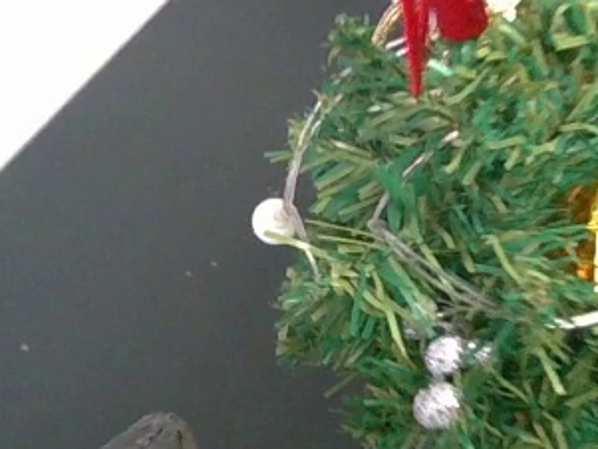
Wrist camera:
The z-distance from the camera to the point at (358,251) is 7.7 inches.
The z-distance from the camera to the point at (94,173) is 26.8 inches.
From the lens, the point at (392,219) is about 7.9 inches away.
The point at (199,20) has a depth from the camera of 29.0 inches.
